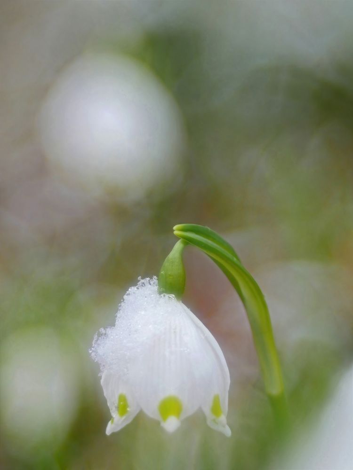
Prompt: depth of the white petal near (x=179, y=365)
a) 0.120 m
b) 0.248 m
Response: a) 0.120 m

Prompt: Report the depth value at the green stem near (x=250, y=307).
a) 0.128 m
b) 0.089 m
Response: a) 0.128 m

Prompt: Estimate the distance that separates the spot at pixel (x=185, y=372) and the green bud sheath near (x=173, y=272). Answer in meters.
Response: 0.016 m

Prompt: depth from camera for the green bud sheath near (x=173, y=272)
a) 0.035 m
b) 0.126 m
c) 0.066 m
Response: b) 0.126 m

Prompt: At what distance from the camera does the spot at pixel (x=273, y=361) appear?
a) 0.129 m
b) 0.258 m
c) 0.064 m
d) 0.515 m
Response: a) 0.129 m

Prompt: depth of the white flower near (x=161, y=363)
a) 0.120 m
b) 0.203 m
c) 0.343 m
d) 0.578 m
Response: a) 0.120 m

Prompt: How far does the spot at pixel (x=182, y=336) lie from the point of view of this shot?
a) 0.444 m
b) 0.122 m
c) 0.846 m
d) 0.233 m
Response: b) 0.122 m

